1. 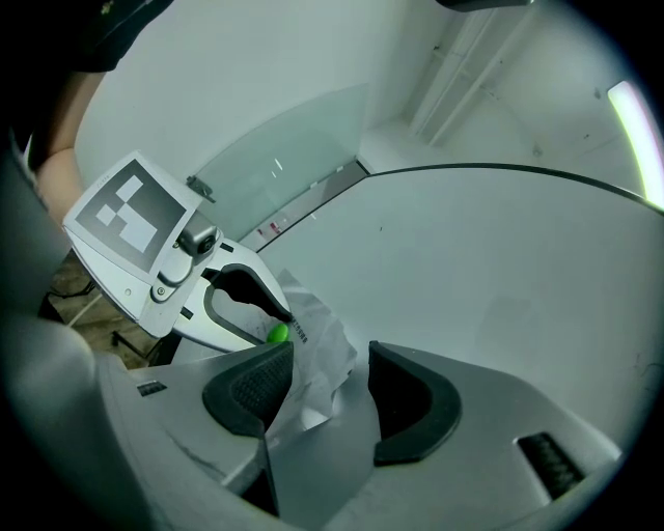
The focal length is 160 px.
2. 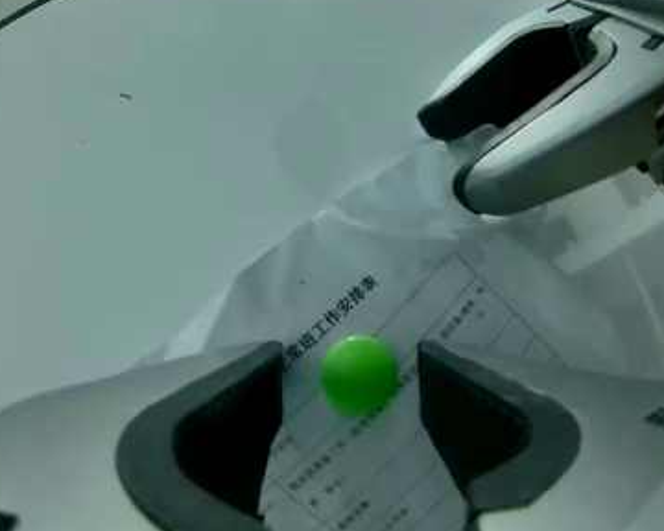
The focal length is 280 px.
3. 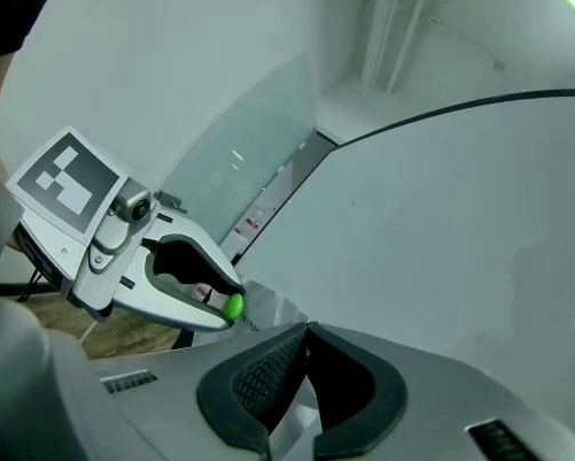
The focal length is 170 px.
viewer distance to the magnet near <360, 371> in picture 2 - 10.8 centimeters
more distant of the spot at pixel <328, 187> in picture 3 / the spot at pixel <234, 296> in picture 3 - The spot at pixel <328, 187> in picture 3
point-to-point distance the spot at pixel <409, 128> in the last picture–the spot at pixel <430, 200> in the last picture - 25.3 centimeters
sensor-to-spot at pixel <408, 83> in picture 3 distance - 157.7 centimeters
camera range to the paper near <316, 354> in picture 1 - 12.5 centimeters
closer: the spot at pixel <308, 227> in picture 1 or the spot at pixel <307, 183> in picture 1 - The spot at pixel <308, 227> in picture 1
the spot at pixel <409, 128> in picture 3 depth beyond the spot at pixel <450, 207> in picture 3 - 16.0 centimeters
